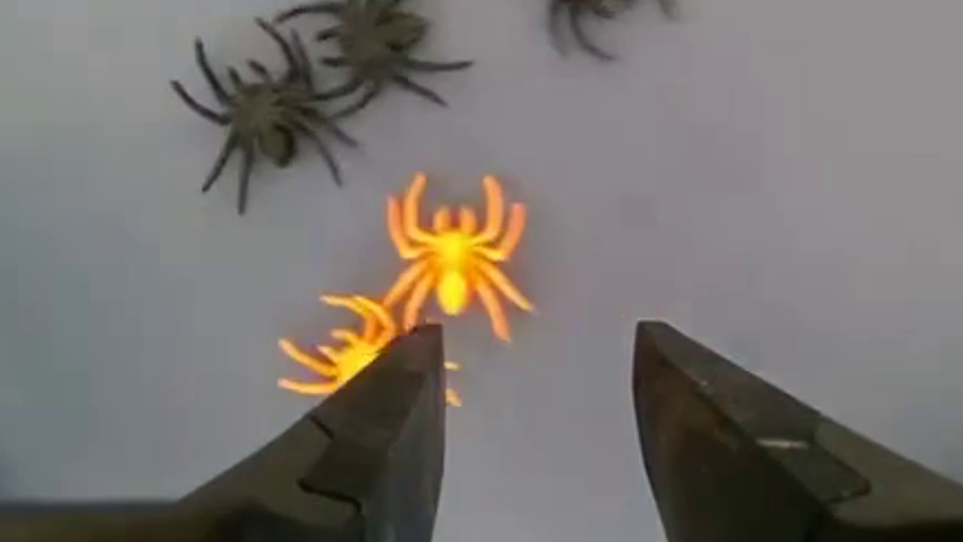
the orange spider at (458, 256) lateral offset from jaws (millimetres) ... 14 to the left
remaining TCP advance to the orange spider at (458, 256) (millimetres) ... 31
